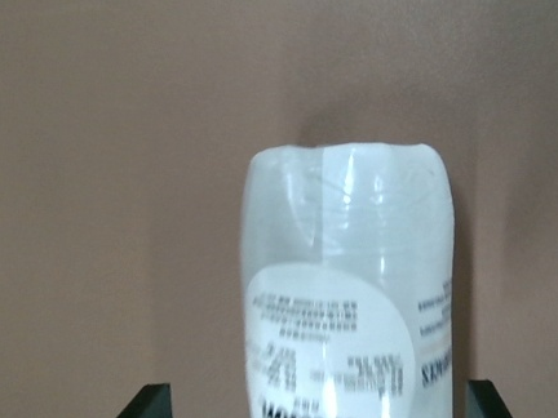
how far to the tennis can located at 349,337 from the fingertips 0.9 in
